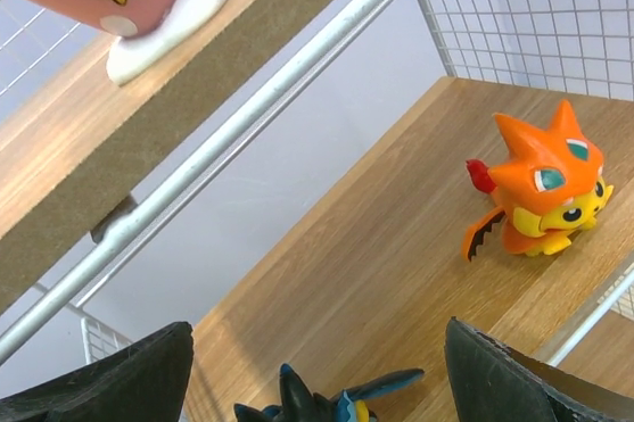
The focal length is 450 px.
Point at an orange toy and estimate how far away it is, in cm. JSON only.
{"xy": [550, 192], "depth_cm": 18.0}
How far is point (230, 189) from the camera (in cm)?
50.5
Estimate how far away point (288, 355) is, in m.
0.259
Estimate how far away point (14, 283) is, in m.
0.076
